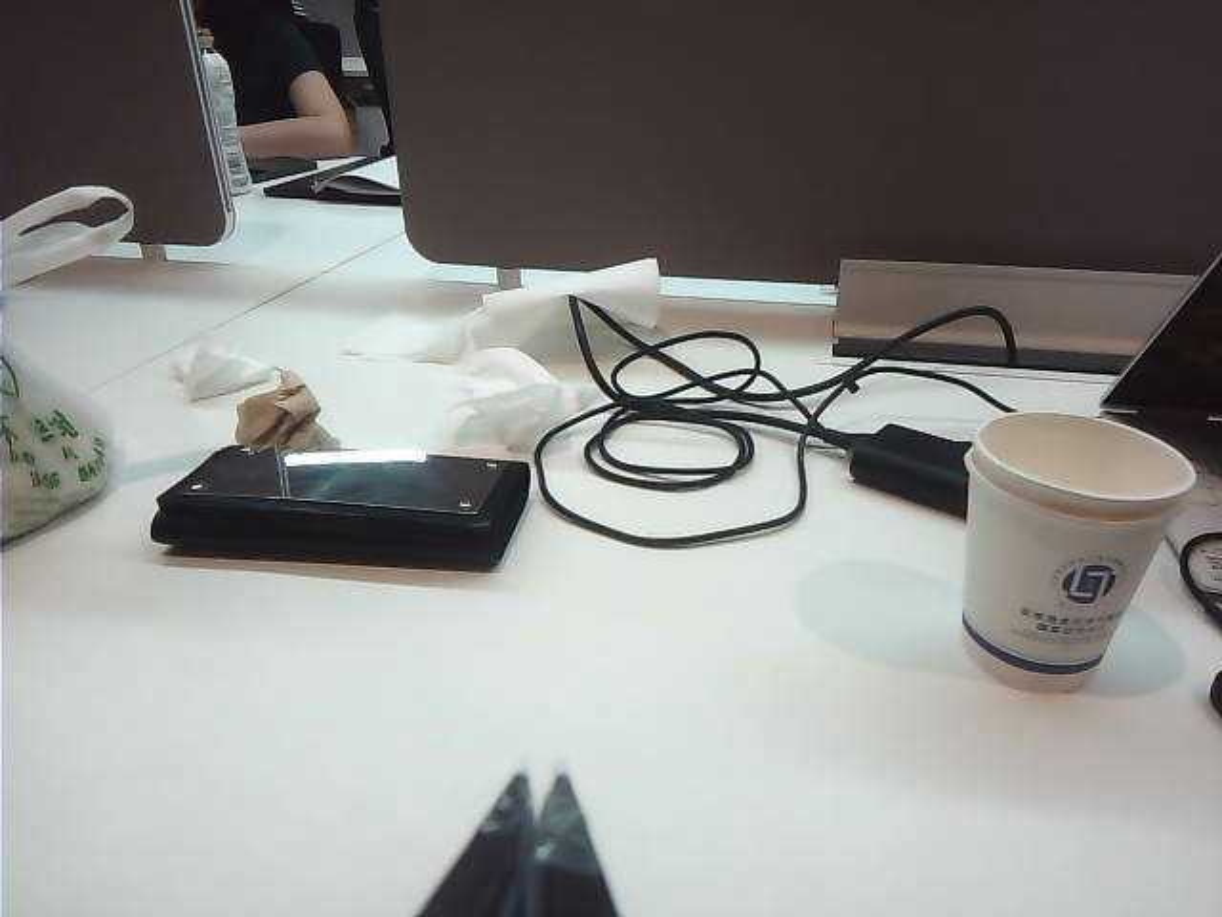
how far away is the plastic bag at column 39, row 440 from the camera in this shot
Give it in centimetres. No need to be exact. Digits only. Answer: 45
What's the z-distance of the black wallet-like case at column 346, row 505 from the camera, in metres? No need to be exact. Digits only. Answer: 0.43
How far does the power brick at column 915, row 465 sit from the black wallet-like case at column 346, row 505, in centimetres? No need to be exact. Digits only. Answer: 30
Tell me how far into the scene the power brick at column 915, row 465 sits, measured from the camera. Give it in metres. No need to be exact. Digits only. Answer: 0.48
